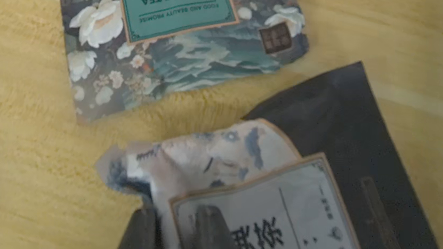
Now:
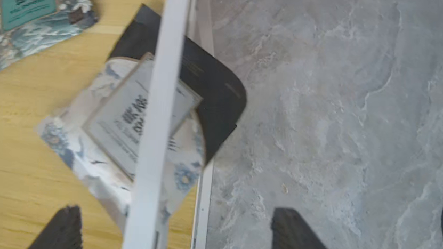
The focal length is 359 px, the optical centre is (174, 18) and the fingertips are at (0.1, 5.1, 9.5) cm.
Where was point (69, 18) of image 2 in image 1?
[262, 41]
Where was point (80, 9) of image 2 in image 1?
[283, 27]
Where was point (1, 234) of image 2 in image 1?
out of view
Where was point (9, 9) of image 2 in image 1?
out of view
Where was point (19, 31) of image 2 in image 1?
[166, 46]
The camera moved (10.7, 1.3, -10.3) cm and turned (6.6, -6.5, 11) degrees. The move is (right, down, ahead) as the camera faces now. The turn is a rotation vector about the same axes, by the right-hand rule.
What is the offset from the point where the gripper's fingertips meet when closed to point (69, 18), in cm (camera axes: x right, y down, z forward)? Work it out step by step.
Match in image 1: (262, 41)
Lens distortion: small
With the camera's turn undone = (262, 41) rotated by (-6.6, 6.5, -11) degrees = (315, 62)
Parallax in x = 315 - 69 = 246 px
Pixels from centre = 315 - 174 = 141 px
Depth = (focal length * move right - pixels from centre * move ahead) / parallax = (359 * 10.7 - 141 * (-10.3)) / 246 = (3841.3 - (-1452.3)) / 246 = 5293.6 / 246 = 21.5 cm
Right of the camera = (x - centre x) * depth / focal length = (69 - 174) * 21.5 / 359 = -6.3 cm
Down from the camera = (y - centre y) * depth / focal length = (18 - 18) * 21.5 / 359 = 0.0 cm
From the fingertips = (right, down, depth) - fingertips = (-6.3, 0.0, 21.5) - (0.1, 5.1, 9.5) = (-6.4, -5.1, 12.0) cm
Between the fingers? no
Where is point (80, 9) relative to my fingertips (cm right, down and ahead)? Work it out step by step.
Match in image 1: (283, 27)
Lens distortion: small
With the camera's turn undone = (283, 27) rotated by (-6.6, 6.5, -11) degrees = (334, 44)
Parallax in x = 334 - 80 = 254 px
Pixels from centre = 334 - 174 = 160 px
Depth = (focal length * move right - pixels from centre * move ahead) / parallax = (359 * 10.7 - 160 * (-10.3)) / 254 = (3841.3 - (-1648)) / 254 = 5489.3 / 254 = 21.6 cm
Right of the camera = (x - centre x) * depth / focal length = (80 - 174) * 21.6 / 359 = -5.7 cm
Down from the camera = (y - centre y) * depth / focal length = (9 - 18) * 21.6 / 359 = -0.5 cm
From the fingertips = (right, down, depth) - fingertips = (-5.7, -0.5, 21.6) - (0.1, 5.1, 9.5) = (-5.8, -5.6, 12.1) cm
Between the fingers? no
